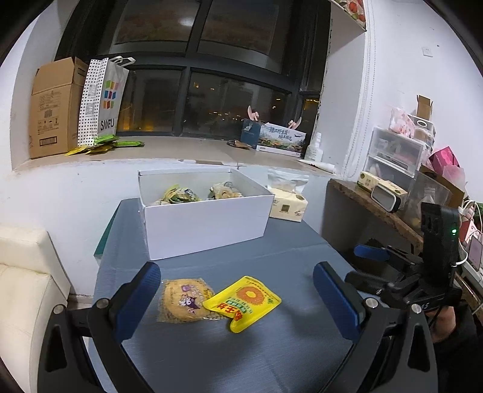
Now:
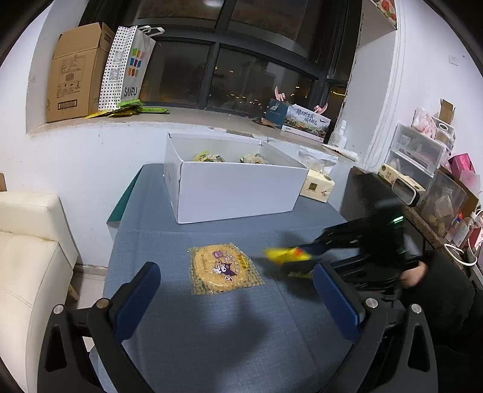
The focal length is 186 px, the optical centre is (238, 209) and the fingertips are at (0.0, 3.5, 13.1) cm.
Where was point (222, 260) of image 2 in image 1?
[188, 294]
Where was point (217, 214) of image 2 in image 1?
[186, 248]
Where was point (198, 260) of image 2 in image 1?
[167, 292]
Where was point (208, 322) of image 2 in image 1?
[176, 350]
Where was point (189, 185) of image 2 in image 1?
[154, 227]
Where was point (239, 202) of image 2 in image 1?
[205, 236]
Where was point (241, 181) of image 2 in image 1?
[203, 218]
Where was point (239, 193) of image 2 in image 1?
[204, 228]
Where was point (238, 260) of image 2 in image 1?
[204, 294]
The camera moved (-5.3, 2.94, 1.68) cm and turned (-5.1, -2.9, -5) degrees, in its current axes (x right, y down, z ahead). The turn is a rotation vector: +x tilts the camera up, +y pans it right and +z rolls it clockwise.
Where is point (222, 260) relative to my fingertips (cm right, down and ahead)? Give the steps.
In image 1: (188, 294)
Lens distortion: too large to triangulate
Depth by eye ~ 25.5 cm
Right of the camera ~ -2.2 cm
Down from the camera ~ 7.2 cm
From the fingertips = (right, down, depth) - fingertips = (-2.2, 7.2, 25.5) - (0.0, 3.5, 13.1) = (-2.2, 3.7, 12.4) cm
Would the fingertips close on that exact spot? no
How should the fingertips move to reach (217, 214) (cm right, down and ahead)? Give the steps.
In image 1: (186, 248)
Lens distortion: too large to triangulate
Depth by eye ~ 35.0 cm
Right of the camera ~ -3.8 cm
Down from the camera ~ 0.9 cm
From the fingertips = (right, down, depth) - fingertips = (-3.8, 0.9, 35.0) - (0.0, 3.5, 13.1) = (-3.8, -2.6, 21.9) cm
Would the fingertips close on that exact spot? no
